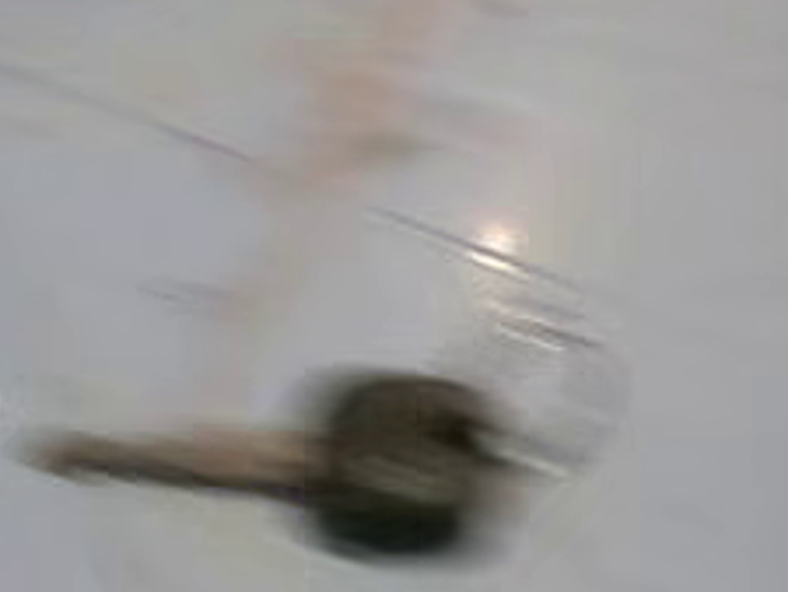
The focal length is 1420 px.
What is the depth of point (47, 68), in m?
0.344
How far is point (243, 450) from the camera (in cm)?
24.7
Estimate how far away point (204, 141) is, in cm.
32.7
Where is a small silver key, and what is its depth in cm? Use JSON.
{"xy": [394, 460], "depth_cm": 24.8}
